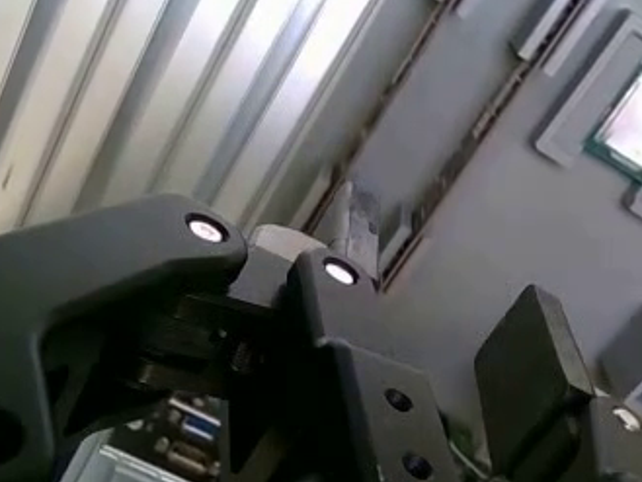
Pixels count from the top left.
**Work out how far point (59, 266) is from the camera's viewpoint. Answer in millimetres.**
Close to 87 mm.

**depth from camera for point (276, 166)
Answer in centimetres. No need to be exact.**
32 cm or so.

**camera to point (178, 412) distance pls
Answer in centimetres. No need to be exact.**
The camera is 35 cm from point (178, 412).

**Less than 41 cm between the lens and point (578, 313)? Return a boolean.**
True

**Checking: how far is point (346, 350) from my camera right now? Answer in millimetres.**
92 mm.

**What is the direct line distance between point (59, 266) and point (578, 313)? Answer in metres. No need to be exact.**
~0.28 m

